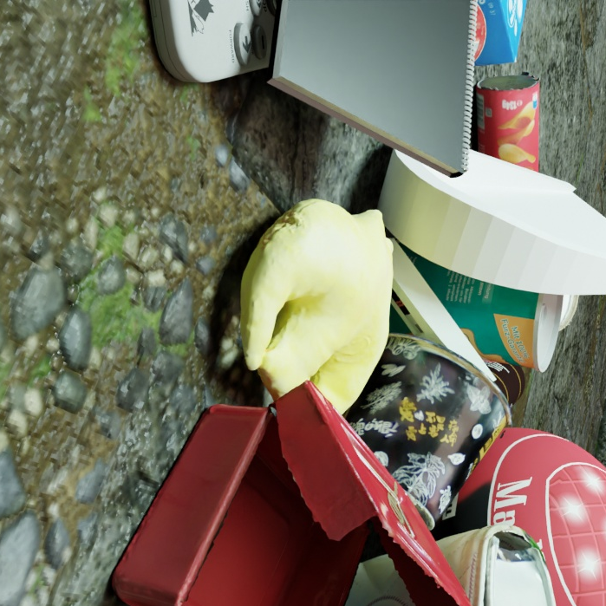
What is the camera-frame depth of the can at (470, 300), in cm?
70.4
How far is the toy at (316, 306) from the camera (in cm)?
53.1
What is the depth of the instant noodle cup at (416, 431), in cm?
63.3
